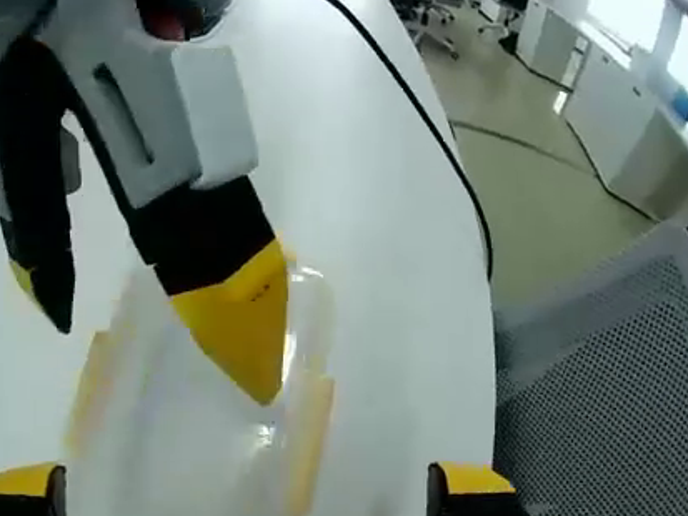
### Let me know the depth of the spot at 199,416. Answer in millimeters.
193 millimeters

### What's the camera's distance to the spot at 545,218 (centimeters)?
154.8 centimeters

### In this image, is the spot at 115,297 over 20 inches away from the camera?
nope

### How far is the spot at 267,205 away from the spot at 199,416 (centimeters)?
18.1 centimeters

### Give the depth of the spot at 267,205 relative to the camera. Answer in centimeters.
29.7 centimeters

